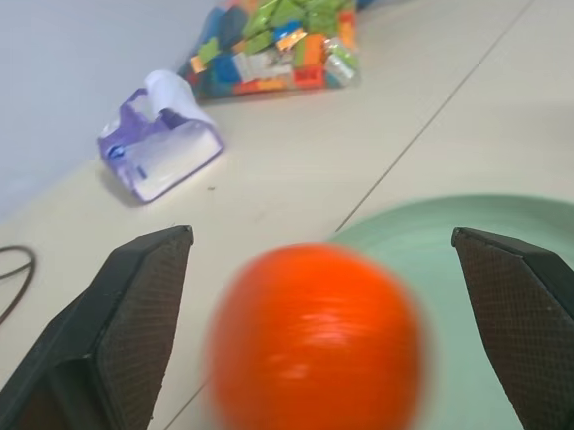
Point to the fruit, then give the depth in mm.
[315, 345], 94 mm

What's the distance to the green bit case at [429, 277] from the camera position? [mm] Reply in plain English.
I don't see any green bit case in this image.

